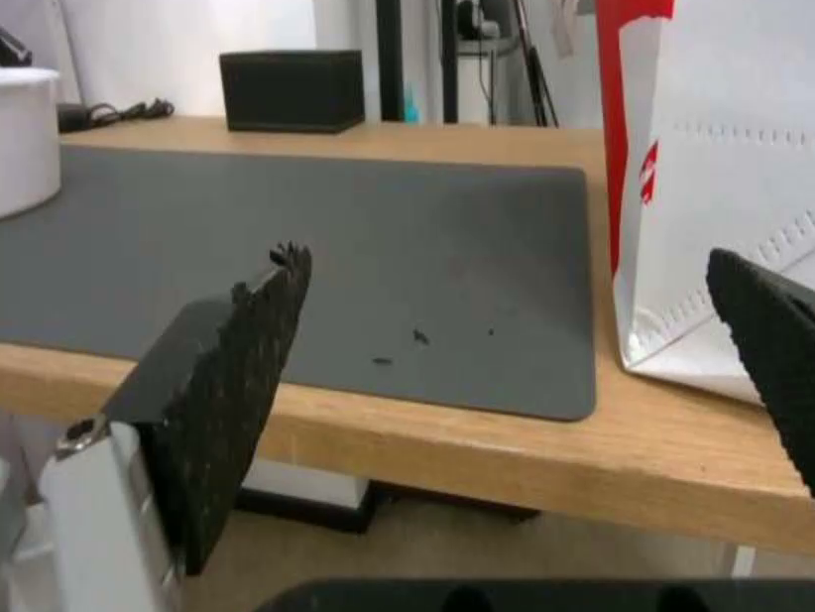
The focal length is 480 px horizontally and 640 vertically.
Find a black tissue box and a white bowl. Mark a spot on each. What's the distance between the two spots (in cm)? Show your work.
Black tissue box: at (279, 91), depth ≈ 78.5 cm
White bowl: at (27, 126), depth ≈ 44.8 cm
Difference in the image plane ≈ 15.2 cm
Depth difference = 78.5 - 44.8 = 33.7 cm
Distance = sqrt(difference in the image plane^2 + depth difference^2) = sqrt(15.2^2 + 33.7^2) = 37.0 cm
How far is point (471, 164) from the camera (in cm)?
62.3
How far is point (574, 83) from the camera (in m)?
2.937
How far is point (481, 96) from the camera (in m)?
1.975
